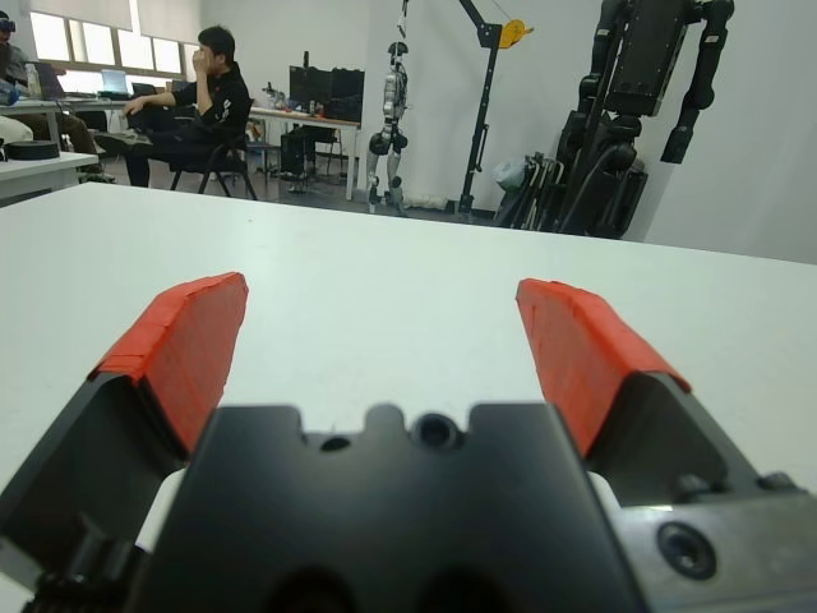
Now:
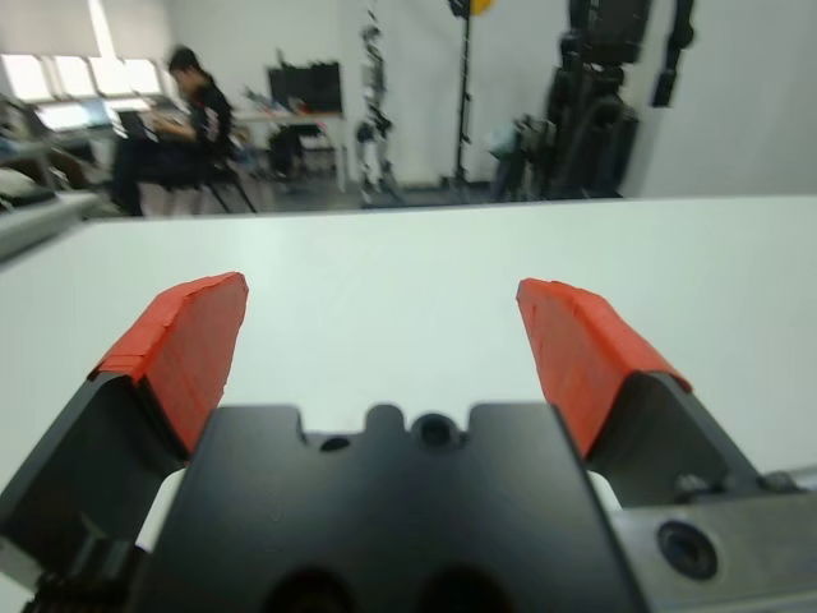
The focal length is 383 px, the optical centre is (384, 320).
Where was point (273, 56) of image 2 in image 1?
[300, 59]
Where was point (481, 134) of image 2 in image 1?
[492, 165]
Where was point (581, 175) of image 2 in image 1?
[584, 217]
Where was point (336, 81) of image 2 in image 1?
[358, 90]
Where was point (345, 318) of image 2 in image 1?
[337, 311]
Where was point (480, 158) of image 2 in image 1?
[488, 188]
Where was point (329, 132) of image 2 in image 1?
[344, 139]
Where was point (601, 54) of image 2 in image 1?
[620, 102]
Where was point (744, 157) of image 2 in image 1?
[743, 223]
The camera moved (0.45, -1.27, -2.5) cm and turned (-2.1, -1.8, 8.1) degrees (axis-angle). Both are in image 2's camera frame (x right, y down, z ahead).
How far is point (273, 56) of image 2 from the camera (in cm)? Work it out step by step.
Match in image 1: (300, 59)
Lens distortion: small
Corrected for the turn = (300, 59) rotated by (2.1, 1.8, -8.1) degrees = (273, 54)
Shift in y = 54 - 56 = -2 px, too small to triangulate
Depth ≈ 382.9 cm
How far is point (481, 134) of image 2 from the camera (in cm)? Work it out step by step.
Match in image 1: (492, 165)
Lens distortion: small
Corrected for the turn = (492, 165) rotated by (2.1, 1.8, -8.1) degrees = (482, 132)
Shift in y = 132 - 134 = -2 px, too small to triangulate
Depth ≈ 348.7 cm
